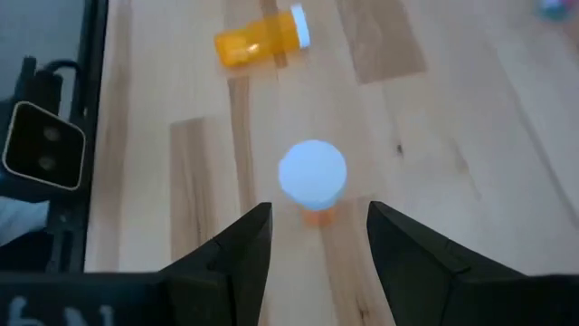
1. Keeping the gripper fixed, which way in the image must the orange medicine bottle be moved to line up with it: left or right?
right
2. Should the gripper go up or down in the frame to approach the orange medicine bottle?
up
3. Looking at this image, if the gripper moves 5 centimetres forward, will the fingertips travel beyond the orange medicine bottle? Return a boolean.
False
